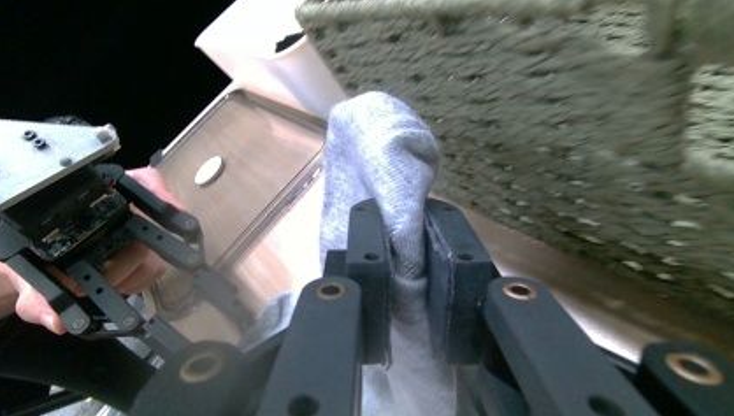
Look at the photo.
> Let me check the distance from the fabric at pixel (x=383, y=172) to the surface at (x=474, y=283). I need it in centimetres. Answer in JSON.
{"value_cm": 4}
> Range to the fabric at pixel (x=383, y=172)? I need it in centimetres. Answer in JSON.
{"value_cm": 10}
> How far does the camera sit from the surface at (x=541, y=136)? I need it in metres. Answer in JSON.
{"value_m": 0.12}
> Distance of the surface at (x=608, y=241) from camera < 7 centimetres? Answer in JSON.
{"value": false}
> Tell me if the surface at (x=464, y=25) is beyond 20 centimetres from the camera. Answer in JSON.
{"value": false}
